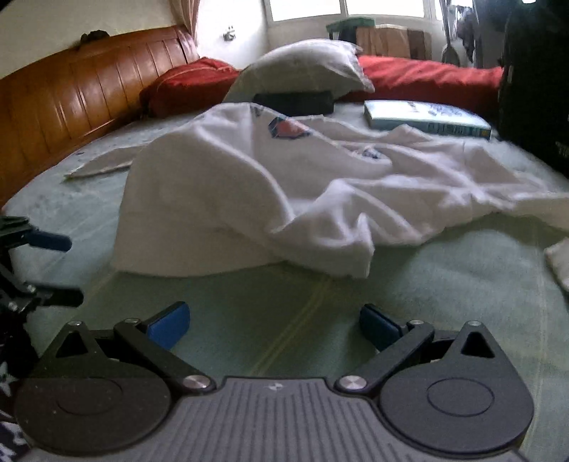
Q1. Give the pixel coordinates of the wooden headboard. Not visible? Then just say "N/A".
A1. 71,96

